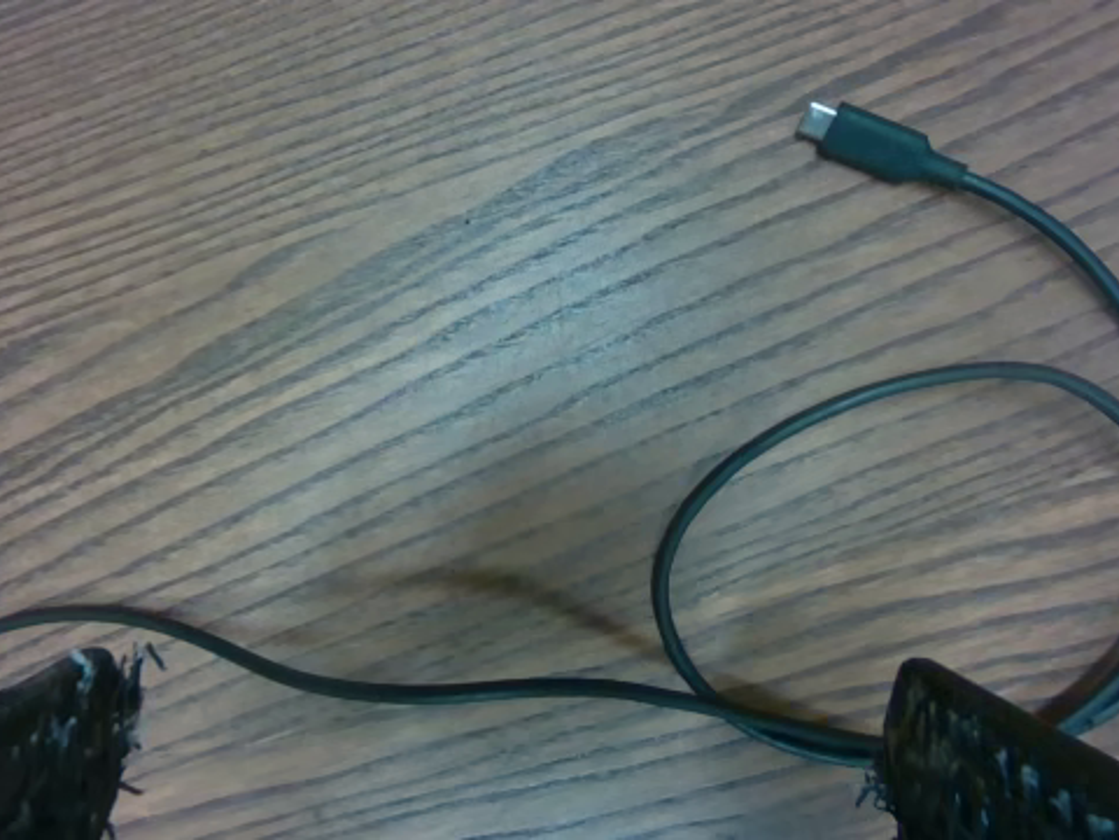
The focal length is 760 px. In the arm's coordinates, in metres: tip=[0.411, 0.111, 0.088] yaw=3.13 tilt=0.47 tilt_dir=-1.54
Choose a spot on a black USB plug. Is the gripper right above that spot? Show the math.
Black USB plug: at (859, 138)
Spot straight below the gripper: (532, 572)
Gap right in the image ≈ 0.081 m
Gap up in the image ≈ 0.108 m
Image right, in the arm's axes = (cos(yaw), sin(yaw)) = (cos(3.13), sin(3.13)) = (-1.000, 0.012)
Image up, in the arm's axes = (-sin(yaw), cos(yaw)) = (-0.012, -1.000)
Move = gap right * image right + gap up * image up = 0.081 * (-1.000, 0.012) + 0.108 * (-0.012, -1.000) = (-0.082, -0.107) m
New position = tip + move = (0.411, 0.111) + (-0.082, -0.107) = (0.329, 0.004) m
Length of the move = sqrt((-0.082)^2 + (-0.107)^2) = 0.135 m
Lined up (within 0.02 m)? 0.135 >= 0.02, so no
